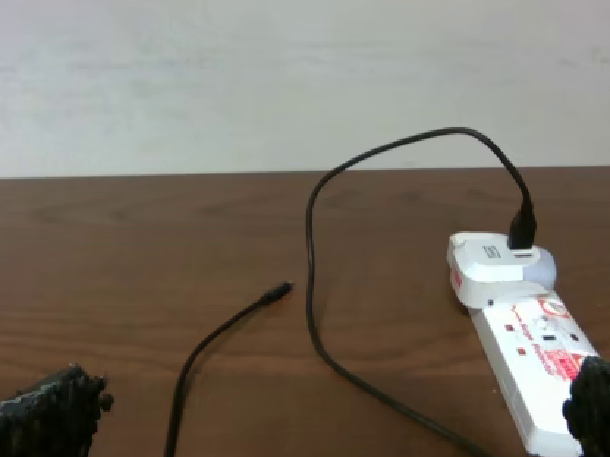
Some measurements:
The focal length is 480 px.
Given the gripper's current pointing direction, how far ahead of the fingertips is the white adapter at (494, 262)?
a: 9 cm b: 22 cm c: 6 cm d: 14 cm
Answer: b: 22 cm
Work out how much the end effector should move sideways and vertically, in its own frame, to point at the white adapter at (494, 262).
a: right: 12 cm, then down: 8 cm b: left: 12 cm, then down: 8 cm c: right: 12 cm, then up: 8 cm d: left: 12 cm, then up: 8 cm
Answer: a: right: 12 cm, then down: 8 cm
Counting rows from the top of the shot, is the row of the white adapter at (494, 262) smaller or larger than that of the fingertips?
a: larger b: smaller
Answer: b: smaller
